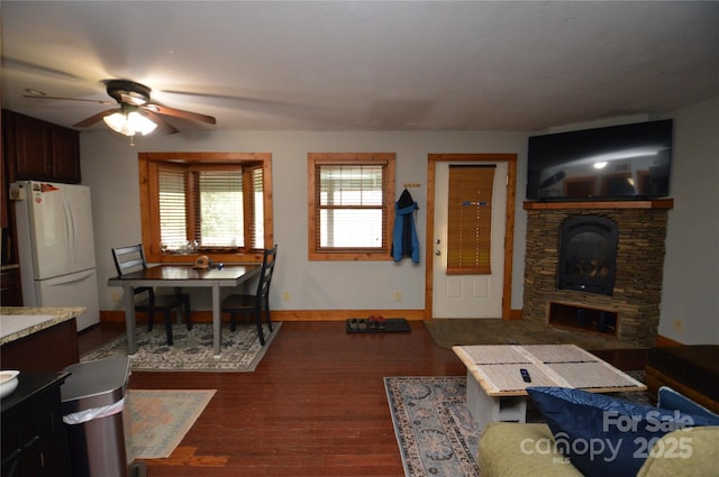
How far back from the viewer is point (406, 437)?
80.4 inches

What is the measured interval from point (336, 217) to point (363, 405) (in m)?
2.43

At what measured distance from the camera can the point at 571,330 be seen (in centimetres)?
380

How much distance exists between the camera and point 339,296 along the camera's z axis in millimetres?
4223

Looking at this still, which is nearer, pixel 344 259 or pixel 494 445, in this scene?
pixel 494 445

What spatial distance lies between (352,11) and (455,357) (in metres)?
3.01

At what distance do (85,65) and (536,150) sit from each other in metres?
4.47

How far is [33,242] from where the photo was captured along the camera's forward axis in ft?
10.6

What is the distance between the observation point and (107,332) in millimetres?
3811

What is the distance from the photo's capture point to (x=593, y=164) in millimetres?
3580

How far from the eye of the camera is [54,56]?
2.10 metres

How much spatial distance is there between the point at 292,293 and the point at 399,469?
271 centimetres

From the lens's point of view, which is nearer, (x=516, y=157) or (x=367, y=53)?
(x=367, y=53)

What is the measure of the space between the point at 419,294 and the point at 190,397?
9.23 feet

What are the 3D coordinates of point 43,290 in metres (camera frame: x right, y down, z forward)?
(-3.29, 0.54, 3.28)

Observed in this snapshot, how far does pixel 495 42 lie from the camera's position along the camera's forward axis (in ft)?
6.37

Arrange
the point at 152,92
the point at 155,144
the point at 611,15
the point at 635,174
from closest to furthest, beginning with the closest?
1. the point at 611,15
2. the point at 152,92
3. the point at 635,174
4. the point at 155,144

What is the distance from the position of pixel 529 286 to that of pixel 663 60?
2.69m

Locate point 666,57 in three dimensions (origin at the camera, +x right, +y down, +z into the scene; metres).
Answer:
(2.11, -1.24, 2.16)

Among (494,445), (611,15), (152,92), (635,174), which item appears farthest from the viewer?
(635,174)

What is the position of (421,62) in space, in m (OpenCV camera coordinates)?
(0.43, -1.23, 2.19)

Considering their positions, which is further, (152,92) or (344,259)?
(344,259)

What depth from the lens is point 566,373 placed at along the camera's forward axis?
84.6 inches
